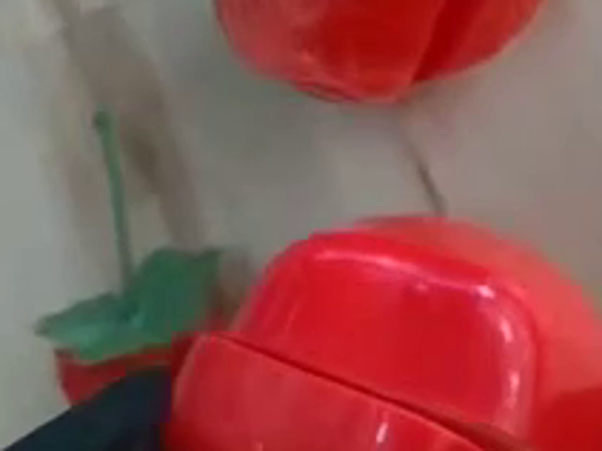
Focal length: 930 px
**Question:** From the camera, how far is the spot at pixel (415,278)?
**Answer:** It's about 10.0 cm away.

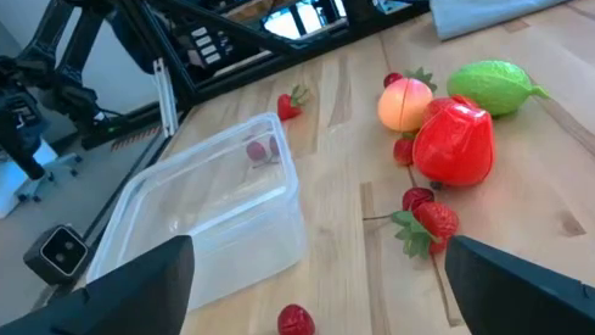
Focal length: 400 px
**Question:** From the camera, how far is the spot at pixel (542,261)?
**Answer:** It's about 22.5 cm away.

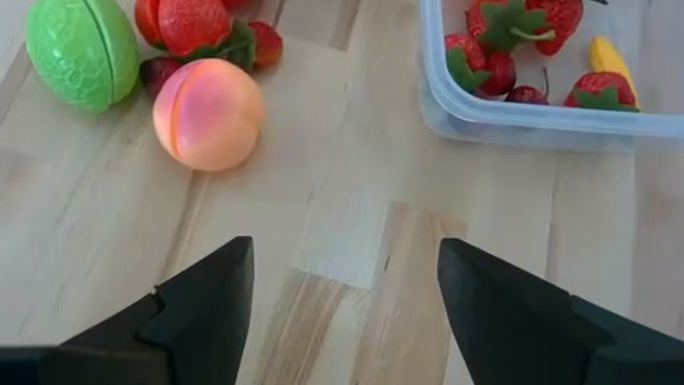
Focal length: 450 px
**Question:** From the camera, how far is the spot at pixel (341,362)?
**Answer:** It's about 21.5 cm away.

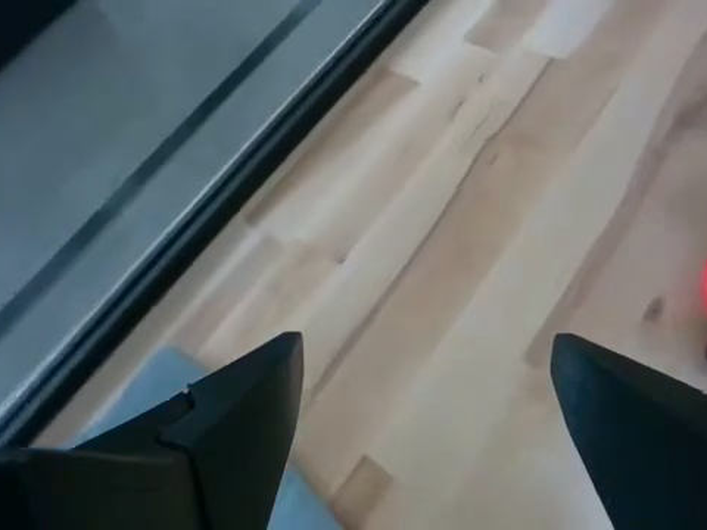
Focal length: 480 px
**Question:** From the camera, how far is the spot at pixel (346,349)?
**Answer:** It's about 30.3 cm away.

